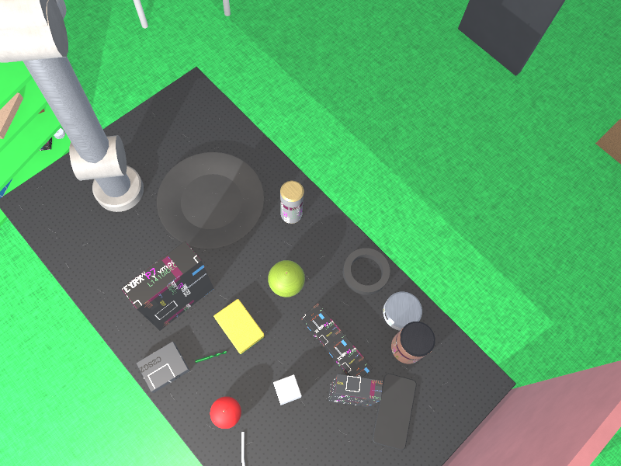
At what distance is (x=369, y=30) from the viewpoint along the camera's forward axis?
2.54 meters

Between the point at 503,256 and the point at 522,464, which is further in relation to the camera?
the point at 503,256

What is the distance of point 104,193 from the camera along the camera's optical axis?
130.5cm

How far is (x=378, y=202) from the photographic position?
221.4cm

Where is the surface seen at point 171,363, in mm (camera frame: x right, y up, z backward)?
(-299, -282, -1175)

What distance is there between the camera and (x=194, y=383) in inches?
46.74

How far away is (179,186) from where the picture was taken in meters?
1.35

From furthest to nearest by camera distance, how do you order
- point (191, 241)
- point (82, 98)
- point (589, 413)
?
point (191, 241) → point (82, 98) → point (589, 413)

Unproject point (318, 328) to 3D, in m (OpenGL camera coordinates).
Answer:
(0.018, -0.212, -1.203)

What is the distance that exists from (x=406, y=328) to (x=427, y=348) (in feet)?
0.19

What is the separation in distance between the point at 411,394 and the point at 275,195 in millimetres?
570

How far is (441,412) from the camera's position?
1.19 meters

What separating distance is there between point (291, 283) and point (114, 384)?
3.422ft

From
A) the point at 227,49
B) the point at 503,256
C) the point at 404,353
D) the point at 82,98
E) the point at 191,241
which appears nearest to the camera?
the point at 82,98

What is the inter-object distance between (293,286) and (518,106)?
168.6 cm

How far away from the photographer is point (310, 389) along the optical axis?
3.914ft

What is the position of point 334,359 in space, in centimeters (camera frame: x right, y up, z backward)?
(5.3, -28.1, -121.1)

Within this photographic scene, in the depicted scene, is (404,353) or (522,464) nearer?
(522,464)

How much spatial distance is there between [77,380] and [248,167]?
1.09 m

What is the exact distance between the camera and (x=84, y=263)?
127.5 cm

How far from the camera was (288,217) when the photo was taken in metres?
1.30

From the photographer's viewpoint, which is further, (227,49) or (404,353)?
(227,49)

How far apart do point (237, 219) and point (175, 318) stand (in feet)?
0.91
